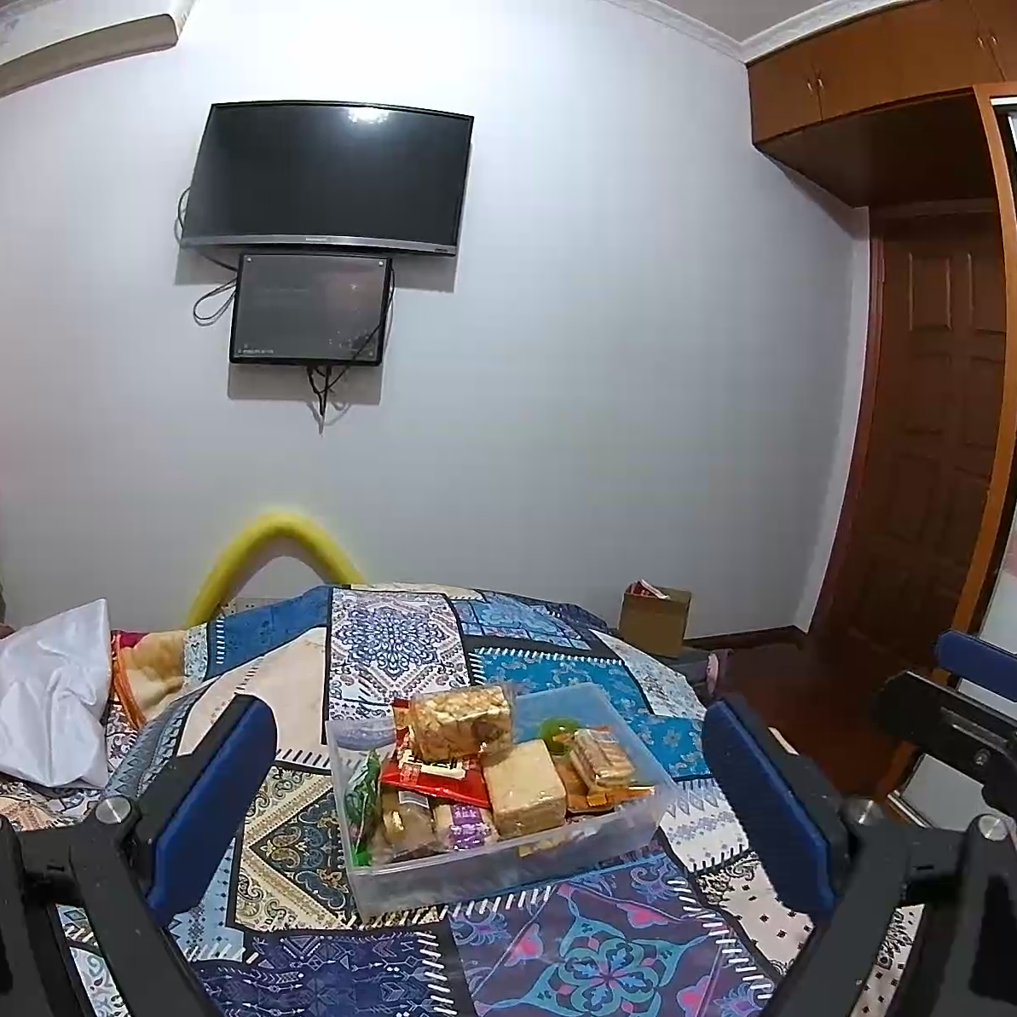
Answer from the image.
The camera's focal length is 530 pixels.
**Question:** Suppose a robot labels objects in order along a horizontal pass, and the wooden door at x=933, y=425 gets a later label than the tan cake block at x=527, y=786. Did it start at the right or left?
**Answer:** left

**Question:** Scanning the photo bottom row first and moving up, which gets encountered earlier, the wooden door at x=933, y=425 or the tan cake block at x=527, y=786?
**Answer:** the tan cake block

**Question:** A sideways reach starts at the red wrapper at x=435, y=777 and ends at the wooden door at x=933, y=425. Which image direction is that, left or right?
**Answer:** right

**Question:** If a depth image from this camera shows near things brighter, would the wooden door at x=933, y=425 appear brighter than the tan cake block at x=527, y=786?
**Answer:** no

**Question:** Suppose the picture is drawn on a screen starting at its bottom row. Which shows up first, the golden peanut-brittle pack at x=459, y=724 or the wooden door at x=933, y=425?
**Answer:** the golden peanut-brittle pack

